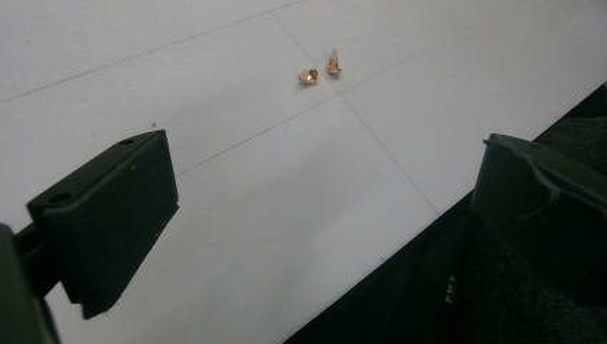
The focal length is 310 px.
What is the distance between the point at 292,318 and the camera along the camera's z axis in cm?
15.7

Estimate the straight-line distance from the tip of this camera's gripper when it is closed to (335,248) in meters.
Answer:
0.084

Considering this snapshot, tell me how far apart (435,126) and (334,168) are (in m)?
0.088

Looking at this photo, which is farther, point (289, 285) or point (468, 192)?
point (468, 192)

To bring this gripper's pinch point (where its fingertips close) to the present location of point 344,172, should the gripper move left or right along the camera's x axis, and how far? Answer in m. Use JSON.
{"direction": "right", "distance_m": 0.021}

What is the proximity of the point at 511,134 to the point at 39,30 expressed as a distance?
0.340 metres

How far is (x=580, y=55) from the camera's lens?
294 mm

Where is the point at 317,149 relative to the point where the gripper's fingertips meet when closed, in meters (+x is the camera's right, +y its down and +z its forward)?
(0.004, -0.010, 0.093)

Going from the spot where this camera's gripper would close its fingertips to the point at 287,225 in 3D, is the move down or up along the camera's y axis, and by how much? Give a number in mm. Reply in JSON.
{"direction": "down", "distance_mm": 35}

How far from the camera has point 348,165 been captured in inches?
7.89

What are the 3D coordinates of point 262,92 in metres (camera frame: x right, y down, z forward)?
(-0.028, -0.055, 0.213)

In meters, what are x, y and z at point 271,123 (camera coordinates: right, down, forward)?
(-0.021, -0.032, 0.203)

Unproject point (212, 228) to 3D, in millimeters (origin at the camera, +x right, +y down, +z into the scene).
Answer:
(-49, 31, 169)

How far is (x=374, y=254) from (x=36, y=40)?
250mm

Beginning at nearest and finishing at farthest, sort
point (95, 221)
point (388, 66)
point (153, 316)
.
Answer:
1. point (95, 221)
2. point (153, 316)
3. point (388, 66)

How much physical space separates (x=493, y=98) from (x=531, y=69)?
0.063m

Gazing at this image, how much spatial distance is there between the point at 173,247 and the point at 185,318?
36 mm

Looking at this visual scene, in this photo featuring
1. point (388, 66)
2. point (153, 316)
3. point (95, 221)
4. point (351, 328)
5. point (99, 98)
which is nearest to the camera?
point (95, 221)

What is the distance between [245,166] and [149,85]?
8.4 centimetres

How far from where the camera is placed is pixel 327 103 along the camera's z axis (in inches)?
8.58

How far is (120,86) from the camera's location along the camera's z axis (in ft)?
0.641

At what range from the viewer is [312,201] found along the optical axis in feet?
0.609

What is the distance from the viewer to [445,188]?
0.206 metres

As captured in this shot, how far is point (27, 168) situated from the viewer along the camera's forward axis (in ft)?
0.539

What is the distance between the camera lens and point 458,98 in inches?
9.55

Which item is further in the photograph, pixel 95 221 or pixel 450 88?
pixel 450 88

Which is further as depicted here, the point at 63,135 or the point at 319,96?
the point at 319,96
